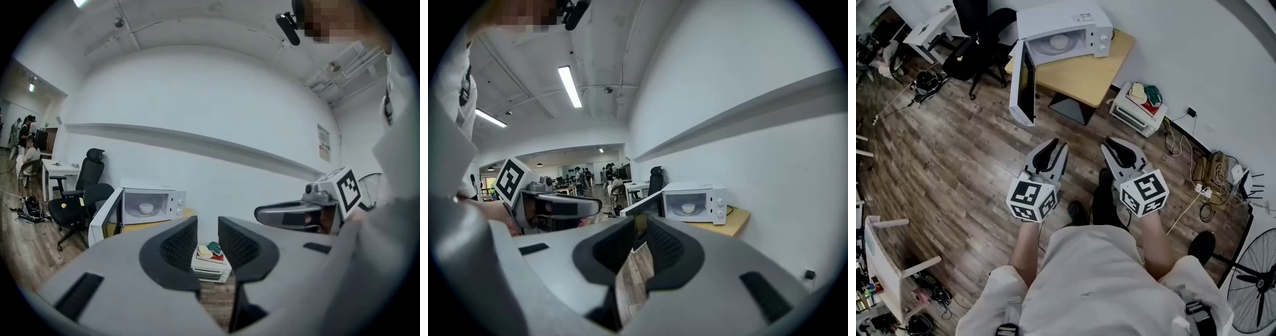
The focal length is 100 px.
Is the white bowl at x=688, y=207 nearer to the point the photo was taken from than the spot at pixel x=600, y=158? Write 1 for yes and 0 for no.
1
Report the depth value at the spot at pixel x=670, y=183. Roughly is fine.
0.9 m
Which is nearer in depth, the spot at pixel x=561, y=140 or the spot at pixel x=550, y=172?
The spot at pixel x=561, y=140
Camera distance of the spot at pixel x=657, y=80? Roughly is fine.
1.2 m
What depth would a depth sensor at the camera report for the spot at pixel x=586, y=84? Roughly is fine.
1.7 m
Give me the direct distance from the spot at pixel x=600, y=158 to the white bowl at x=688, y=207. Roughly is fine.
4.4 m
